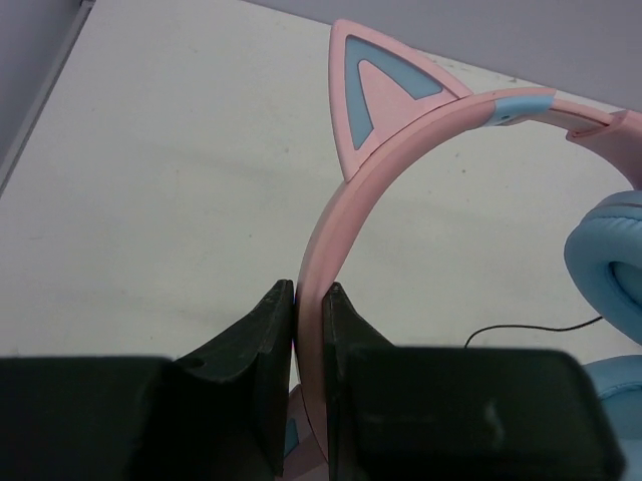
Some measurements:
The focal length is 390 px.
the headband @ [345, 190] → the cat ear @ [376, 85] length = 4 cm
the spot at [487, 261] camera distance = 53 cm
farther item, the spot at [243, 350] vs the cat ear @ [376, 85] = The cat ear @ [376, 85]
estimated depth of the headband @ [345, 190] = 13 cm
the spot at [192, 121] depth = 51 cm
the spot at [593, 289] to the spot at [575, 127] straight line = 8 cm
